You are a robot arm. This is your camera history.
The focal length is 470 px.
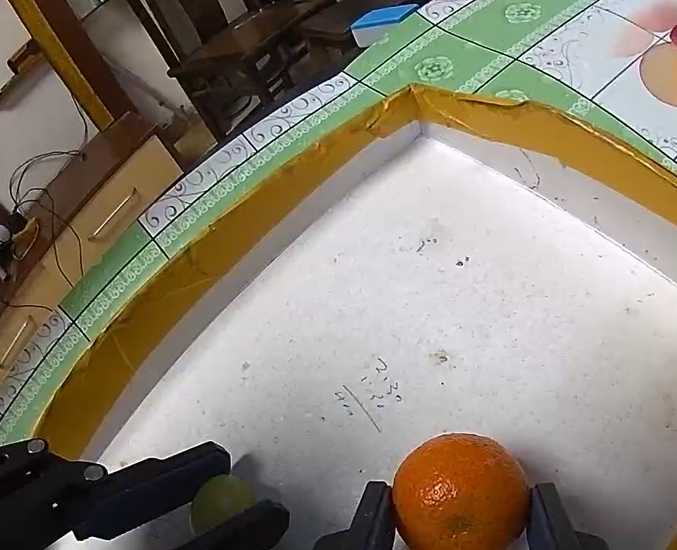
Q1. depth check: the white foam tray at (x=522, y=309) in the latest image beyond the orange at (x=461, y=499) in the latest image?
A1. yes

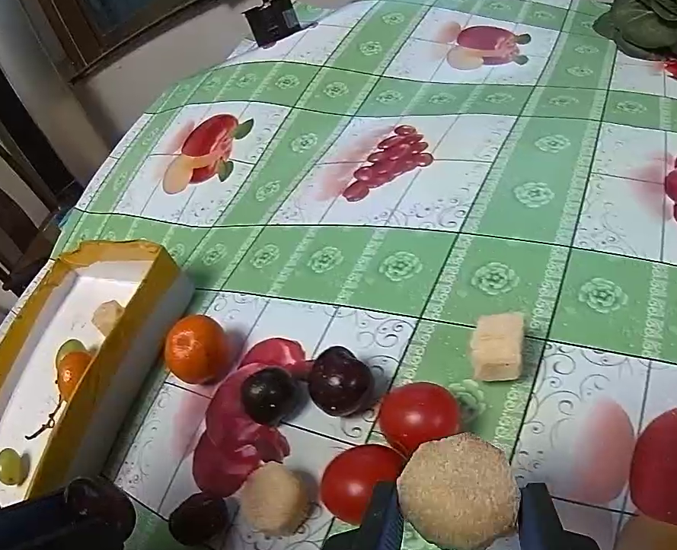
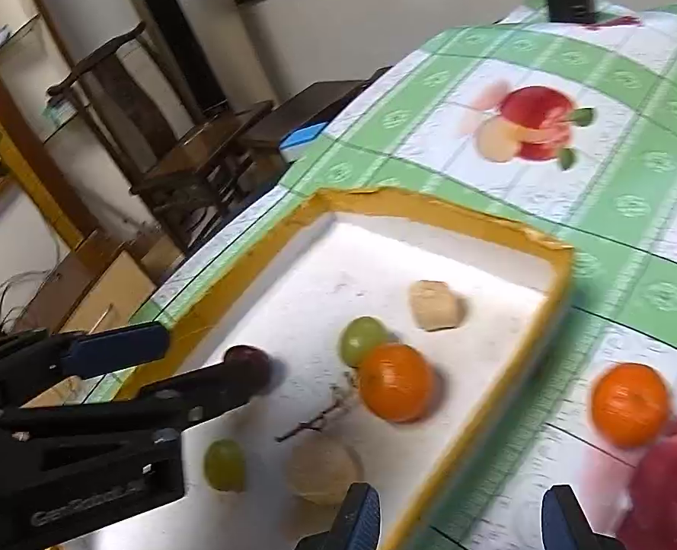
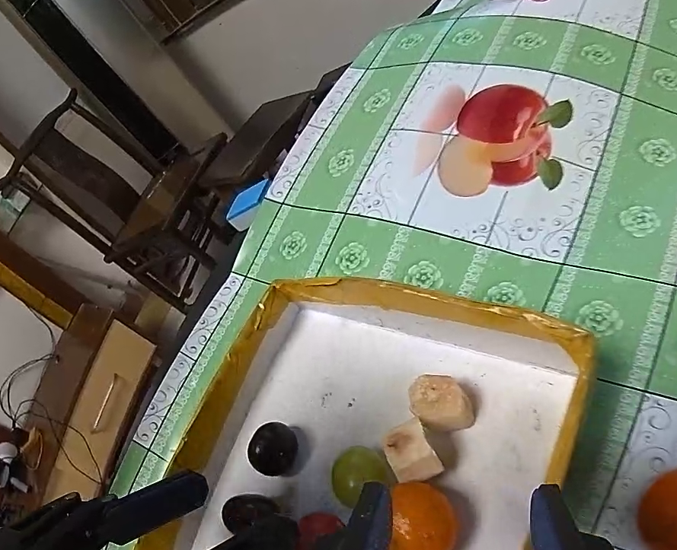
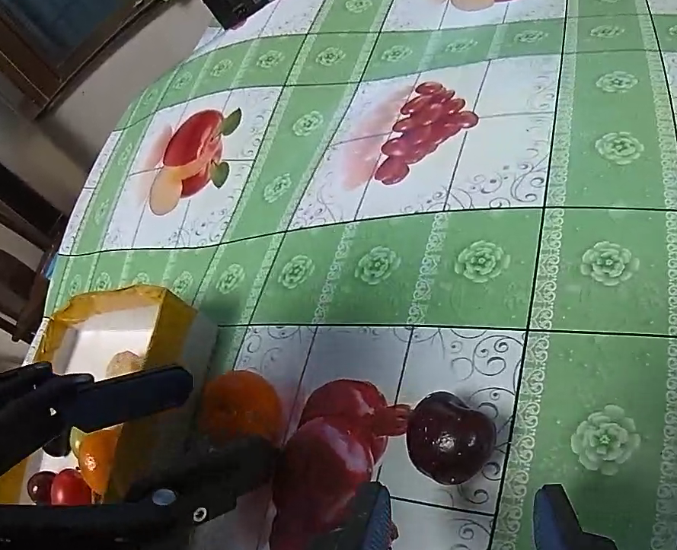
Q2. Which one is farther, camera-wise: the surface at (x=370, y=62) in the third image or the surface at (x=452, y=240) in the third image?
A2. That's the surface at (x=370, y=62) in the third image.

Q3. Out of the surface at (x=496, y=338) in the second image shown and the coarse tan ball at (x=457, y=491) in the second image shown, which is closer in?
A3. The coarse tan ball at (x=457, y=491) in the second image shown is nearer the lens.

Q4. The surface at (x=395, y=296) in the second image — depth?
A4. Around 236 mm.

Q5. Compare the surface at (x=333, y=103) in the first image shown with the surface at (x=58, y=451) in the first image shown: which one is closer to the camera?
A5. Going with the surface at (x=58, y=451) in the first image shown.

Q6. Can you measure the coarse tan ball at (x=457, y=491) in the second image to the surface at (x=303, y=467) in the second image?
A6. I'd say 105 mm.

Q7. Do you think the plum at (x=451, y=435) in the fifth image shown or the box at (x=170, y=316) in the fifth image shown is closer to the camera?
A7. The plum is closest.

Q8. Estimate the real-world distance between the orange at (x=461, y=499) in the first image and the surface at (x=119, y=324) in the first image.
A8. Just about 140 mm.

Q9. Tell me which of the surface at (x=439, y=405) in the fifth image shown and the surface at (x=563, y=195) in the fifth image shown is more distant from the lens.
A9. I'd go with the surface at (x=563, y=195) in the fifth image shown.

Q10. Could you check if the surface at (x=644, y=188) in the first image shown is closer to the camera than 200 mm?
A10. yes

